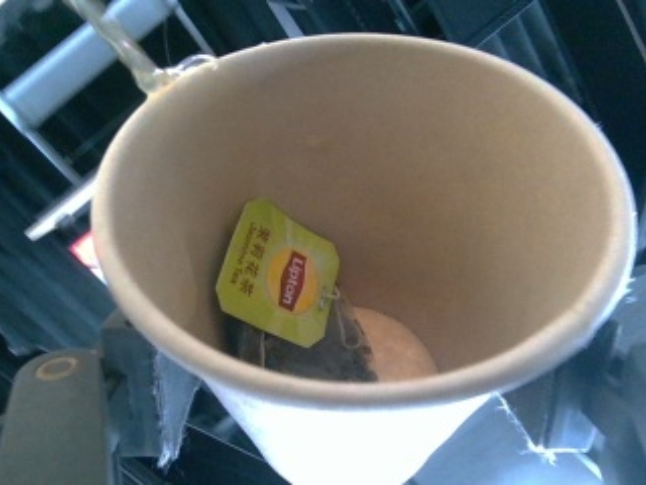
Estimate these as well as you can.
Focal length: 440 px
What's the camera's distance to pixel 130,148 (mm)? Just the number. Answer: 68
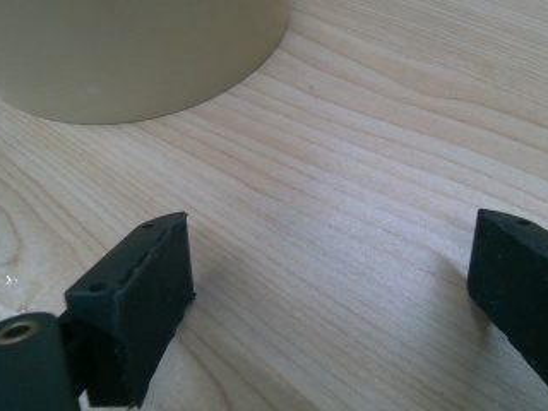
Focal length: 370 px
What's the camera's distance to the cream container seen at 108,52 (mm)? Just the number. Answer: 110
